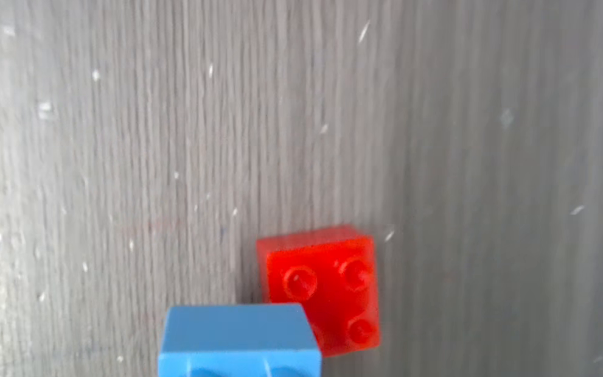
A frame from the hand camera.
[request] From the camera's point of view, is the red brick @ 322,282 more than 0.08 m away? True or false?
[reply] True
